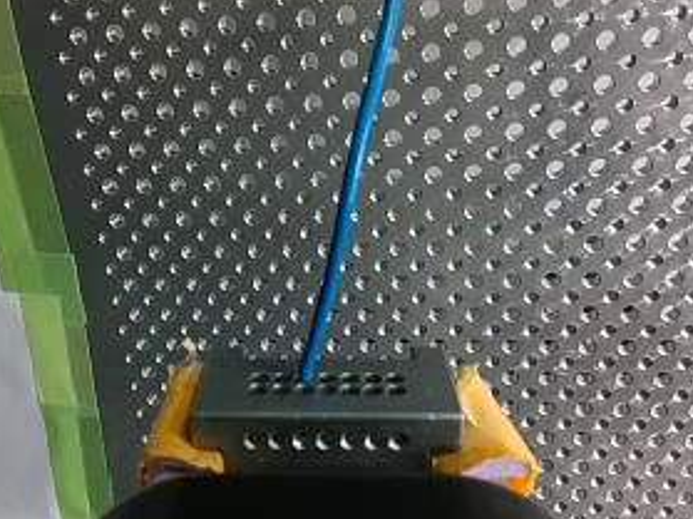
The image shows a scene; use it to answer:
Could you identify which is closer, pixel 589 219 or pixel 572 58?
pixel 572 58

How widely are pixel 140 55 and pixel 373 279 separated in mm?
171

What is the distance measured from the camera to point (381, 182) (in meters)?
0.396

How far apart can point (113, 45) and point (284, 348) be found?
0.192 m

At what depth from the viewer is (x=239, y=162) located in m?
0.402

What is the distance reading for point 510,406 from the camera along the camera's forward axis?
44.1cm

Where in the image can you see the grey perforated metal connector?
[329,391]

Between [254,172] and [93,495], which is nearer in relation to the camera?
[254,172]

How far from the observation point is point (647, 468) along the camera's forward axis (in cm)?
43.9

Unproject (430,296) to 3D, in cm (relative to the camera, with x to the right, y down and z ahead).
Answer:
(4.7, 2.1, 41.6)

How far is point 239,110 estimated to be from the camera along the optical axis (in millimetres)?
392

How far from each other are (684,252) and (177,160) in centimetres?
26.8

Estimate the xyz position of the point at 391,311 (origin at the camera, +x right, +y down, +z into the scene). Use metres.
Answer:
(0.025, 0.030, 0.423)

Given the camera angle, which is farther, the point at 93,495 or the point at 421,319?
the point at 93,495

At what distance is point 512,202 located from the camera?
15.42 inches

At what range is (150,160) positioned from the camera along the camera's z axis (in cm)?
40.8

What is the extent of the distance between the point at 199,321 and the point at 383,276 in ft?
0.377

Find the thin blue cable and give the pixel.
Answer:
[351,182]

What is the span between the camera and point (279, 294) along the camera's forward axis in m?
0.430
